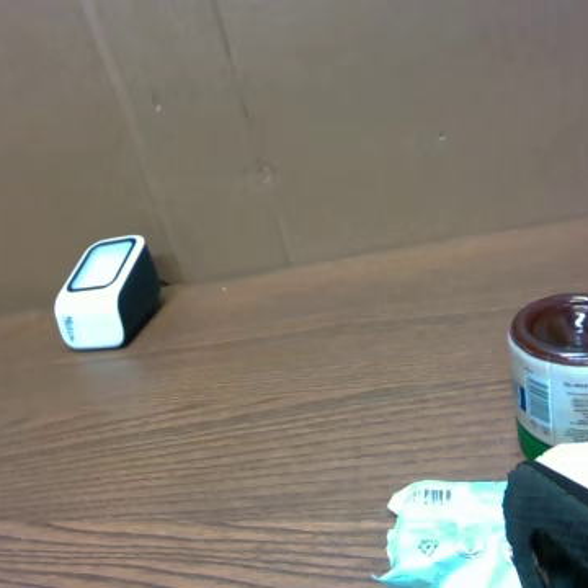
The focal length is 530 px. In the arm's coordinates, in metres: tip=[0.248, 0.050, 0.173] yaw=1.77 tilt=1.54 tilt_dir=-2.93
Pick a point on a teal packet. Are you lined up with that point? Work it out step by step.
Teal packet: pixel (446, 538)
Where the gripper would land if lowered straight down: below the picture
Gap right in the picture ~ 0.048 m
Gap up in the picture ~ 0.100 m
Picture right, in the arm's axes = (cos(yaw), sin(yaw)) = (cos(1.77), sin(1.77)) = (-0.198, 0.980)
Picture up, in the arm's axes = (-sin(yaw), cos(yaw)) = (-0.980, -0.198)
Move = gap right * picture right + gap up * picture up = 0.048 * (-0.198, 0.980) + 0.100 * (-0.980, -0.198) = (-0.108, 0.027) m
Target = tip + move = (0.248, 0.050) + (-0.108, 0.027) = (0.140, 0.077) m
Length of the move = sqrt((-0.108)**2 + 0.027**2) = 0.111 m
Lined up (within 0.02 m)? 0.111 >= 0.02, so no
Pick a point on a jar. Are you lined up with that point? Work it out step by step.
Jar: pixel (580, 340)
Where the gripper would land if lowered straight down: below the picture
Gap right in the picture ~ 0.140 m
Gap up in the picture ~ 0.161 m
Picture right, in the arm's axes = (cos(yaw), sin(yaw)) = (cos(1.77), sin(1.77)) = (-0.198, 0.980)
Picture up, in the arm's axes = (-sin(yaw), cos(yaw)) = (-0.980, -0.198)
Move = gap right * picture right + gap up * picture up = 0.140 * (-0.198, 0.980) + 0.161 * (-0.980, -0.198) = (-0.185, 0.105) m
Target = tip + move = (0.248, 0.050) + (-0.185, 0.105) = (0.063, 0.155) m
Length of the move = sqrt((-0.185)**2 + 0.105**2) = 0.213 m
Lined up (within 0.02 m)? 0.213 >= 0.02, so no
